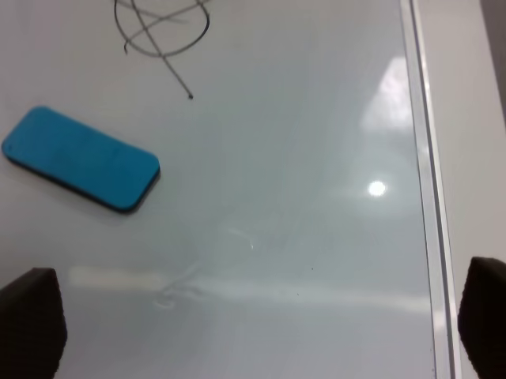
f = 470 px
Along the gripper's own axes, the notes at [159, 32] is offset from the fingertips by 87mm to the left, 42mm up and 357mm forward.
